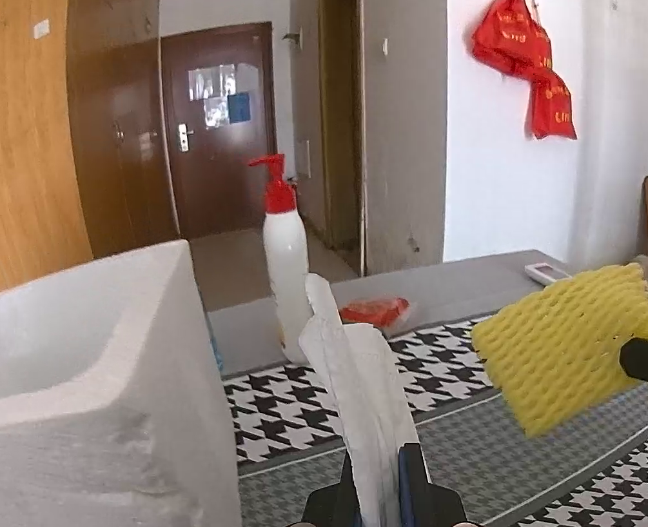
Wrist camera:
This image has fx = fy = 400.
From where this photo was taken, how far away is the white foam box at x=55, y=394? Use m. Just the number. 0.105
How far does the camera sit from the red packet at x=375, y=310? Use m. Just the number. 0.426
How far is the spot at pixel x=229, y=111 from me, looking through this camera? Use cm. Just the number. 349.5
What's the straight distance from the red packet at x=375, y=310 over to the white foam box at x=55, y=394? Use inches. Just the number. 13.9
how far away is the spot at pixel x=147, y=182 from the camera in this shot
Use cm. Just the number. 245.7
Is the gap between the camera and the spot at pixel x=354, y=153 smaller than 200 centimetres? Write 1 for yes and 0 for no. 0
